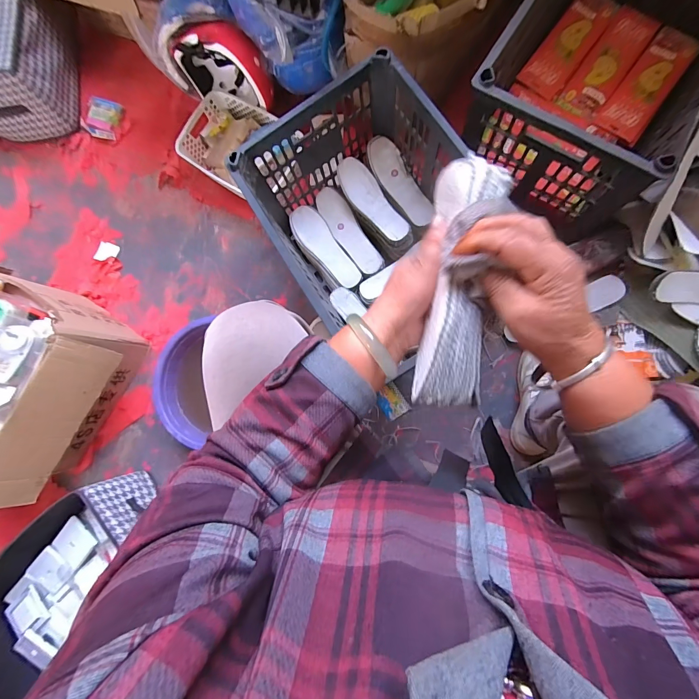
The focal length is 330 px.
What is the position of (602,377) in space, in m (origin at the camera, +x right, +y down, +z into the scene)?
(0.180, 0.020, 0.238)

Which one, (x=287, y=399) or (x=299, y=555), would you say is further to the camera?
(x=287, y=399)

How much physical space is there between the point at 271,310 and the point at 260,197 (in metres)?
0.410

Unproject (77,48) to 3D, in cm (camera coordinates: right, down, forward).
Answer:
(-87.3, -96.6, 107.4)

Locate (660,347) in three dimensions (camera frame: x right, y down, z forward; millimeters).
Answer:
(573, -5, 616)

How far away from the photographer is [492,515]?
0.761 feet

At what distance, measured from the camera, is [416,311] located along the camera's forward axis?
0.309 m

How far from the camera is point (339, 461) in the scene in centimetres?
38.6

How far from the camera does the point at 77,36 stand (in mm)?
1064

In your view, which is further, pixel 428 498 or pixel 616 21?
pixel 616 21

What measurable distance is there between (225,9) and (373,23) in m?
0.378

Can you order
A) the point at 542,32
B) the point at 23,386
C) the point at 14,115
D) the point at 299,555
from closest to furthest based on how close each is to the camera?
1. the point at 299,555
2. the point at 23,386
3. the point at 542,32
4. the point at 14,115

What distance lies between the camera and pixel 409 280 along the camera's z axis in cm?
30.6

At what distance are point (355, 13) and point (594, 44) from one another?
1.774 feet

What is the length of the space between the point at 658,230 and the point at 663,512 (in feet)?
1.869

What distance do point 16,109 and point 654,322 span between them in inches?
64.34

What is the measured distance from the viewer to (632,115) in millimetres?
707

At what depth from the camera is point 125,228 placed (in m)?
0.930

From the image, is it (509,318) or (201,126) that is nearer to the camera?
(509,318)

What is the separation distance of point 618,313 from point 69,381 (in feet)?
3.546

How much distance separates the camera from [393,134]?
2.368 ft

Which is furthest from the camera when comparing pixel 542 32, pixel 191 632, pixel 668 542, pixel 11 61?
pixel 11 61

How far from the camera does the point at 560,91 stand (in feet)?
2.391
